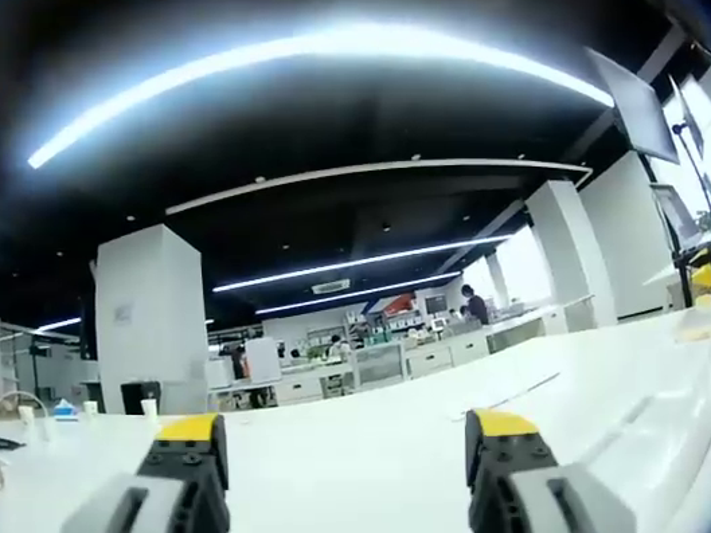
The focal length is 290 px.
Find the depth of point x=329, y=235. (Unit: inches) About 168.3 inches.
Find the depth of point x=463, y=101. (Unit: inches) About 89.4 inches.
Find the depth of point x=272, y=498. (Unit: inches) About 10.4 inches.
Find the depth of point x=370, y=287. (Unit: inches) About 204.6 inches.
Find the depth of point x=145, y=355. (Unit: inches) About 89.6 inches.
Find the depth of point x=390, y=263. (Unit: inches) About 209.8 inches.
